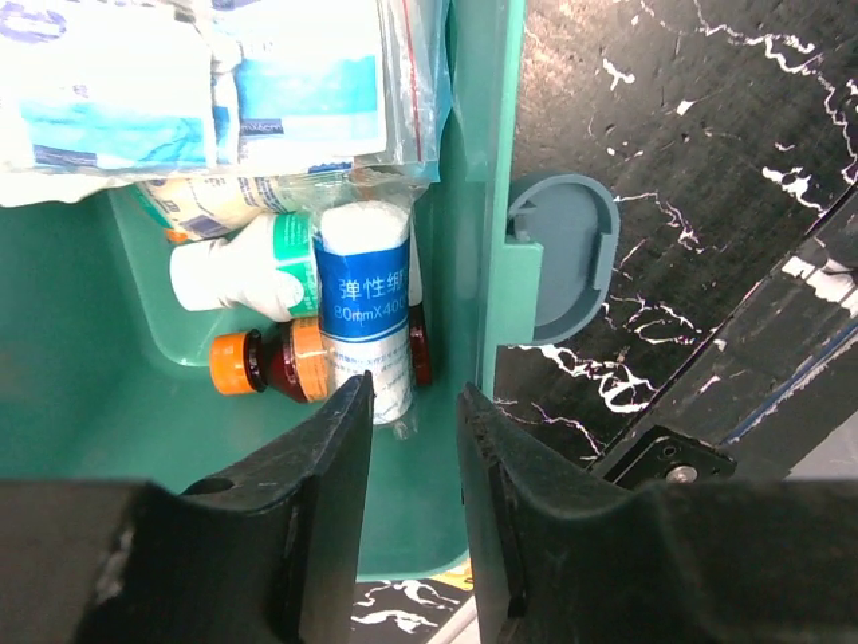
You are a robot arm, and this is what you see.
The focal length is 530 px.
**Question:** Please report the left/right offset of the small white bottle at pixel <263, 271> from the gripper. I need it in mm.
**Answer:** left 59

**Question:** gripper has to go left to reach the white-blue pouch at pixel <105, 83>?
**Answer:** Yes

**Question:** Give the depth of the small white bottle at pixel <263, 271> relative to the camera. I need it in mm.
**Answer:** 204

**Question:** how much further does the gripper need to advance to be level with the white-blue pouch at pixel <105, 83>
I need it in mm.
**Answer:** 46

